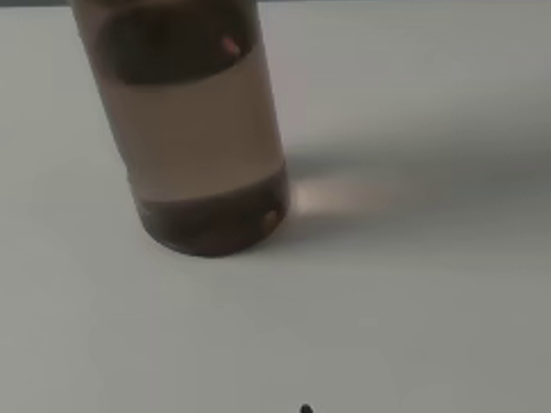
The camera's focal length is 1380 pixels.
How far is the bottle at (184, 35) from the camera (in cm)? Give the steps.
Actual span ~ 6.2 cm
Edge pixels: (87, 53), (257, 23)
Span in the image = sqrt((257 - 87)**2 + (53 - 23)**2) = 173 px
Distance from the camera = focal length * actual span / span in the image = 1380 * 6.2 / 173 = 49.5 cm
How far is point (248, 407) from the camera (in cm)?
49.7
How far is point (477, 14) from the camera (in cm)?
68.7
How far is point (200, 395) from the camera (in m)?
0.50
